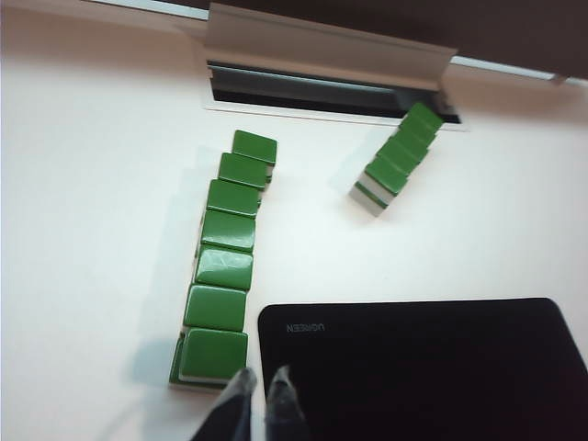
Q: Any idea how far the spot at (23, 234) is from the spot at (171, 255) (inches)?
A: I'd say 4.5 inches.
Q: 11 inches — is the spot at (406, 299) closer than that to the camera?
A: No.
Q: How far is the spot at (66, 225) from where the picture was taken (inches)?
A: I'd say 13.7 inches.
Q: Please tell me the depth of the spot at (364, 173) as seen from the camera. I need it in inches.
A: Close to 17.6 inches.
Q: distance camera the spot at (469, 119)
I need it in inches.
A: 25.4 inches, roughly.
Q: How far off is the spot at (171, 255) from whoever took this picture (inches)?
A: Approximately 14.4 inches.
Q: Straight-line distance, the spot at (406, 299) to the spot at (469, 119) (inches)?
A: I'd say 14.0 inches.
